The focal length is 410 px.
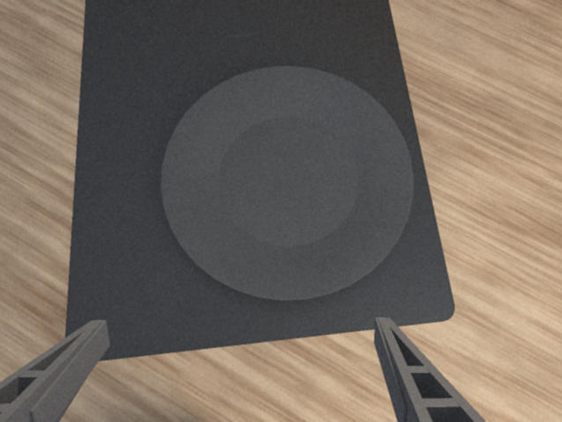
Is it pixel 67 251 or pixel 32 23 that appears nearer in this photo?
pixel 67 251

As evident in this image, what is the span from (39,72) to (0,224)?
16.9 centimetres

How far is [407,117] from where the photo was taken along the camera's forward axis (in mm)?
436

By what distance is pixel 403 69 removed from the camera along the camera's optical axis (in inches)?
17.90

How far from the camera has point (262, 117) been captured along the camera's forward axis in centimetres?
43.2

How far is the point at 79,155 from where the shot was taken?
1.399ft

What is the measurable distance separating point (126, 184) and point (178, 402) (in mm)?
208

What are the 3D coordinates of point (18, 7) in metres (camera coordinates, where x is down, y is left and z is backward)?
(-0.230, 0.295, -0.485)

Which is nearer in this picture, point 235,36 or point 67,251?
point 67,251

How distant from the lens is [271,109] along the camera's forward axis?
43.3 cm

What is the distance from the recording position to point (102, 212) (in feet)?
1.34

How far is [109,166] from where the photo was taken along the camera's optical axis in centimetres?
42.2

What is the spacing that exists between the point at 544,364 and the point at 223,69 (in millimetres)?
429

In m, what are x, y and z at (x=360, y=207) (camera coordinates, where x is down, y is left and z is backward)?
(-0.003, -0.078, -0.399)

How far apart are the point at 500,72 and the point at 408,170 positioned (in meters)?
0.18

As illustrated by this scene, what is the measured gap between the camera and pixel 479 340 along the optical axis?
367 mm
